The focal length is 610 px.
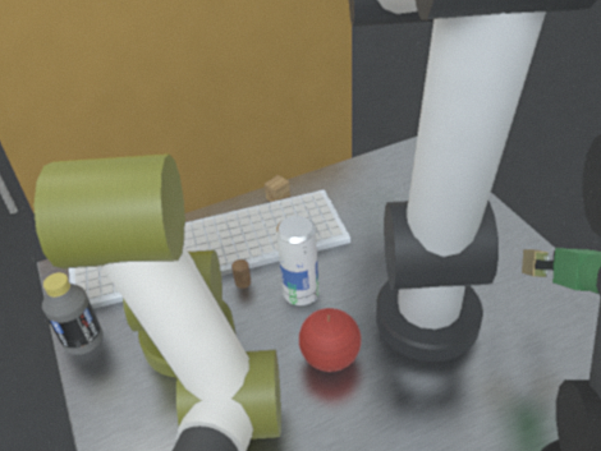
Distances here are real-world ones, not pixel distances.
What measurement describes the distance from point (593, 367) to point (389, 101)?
2477 millimetres

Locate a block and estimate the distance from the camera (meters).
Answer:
[278, 189], 1.037 meters

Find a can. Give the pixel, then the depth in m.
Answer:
(298, 259), 0.819 m

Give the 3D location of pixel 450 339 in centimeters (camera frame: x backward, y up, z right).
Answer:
(-78.5, -14.7, 19.4)

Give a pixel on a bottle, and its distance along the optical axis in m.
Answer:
[70, 314], 0.794 m

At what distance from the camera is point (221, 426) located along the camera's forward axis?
2.054 ft

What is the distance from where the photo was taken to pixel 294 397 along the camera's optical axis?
0.774 meters

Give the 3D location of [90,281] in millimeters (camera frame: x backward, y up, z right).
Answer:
(-924, -85, -318)

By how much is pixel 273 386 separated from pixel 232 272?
1.016 ft

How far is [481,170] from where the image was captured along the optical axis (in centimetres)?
58.6

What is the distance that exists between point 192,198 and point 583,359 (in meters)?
0.934

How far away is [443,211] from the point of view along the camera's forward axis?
0.638 metres

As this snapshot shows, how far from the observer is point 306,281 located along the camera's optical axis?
85.1cm

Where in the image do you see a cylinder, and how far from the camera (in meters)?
(241, 274), 0.896 meters

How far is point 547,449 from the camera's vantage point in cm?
66.8

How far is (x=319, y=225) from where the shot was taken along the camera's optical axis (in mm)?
988

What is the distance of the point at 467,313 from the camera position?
81.4 centimetres

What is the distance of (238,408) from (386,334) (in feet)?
0.817
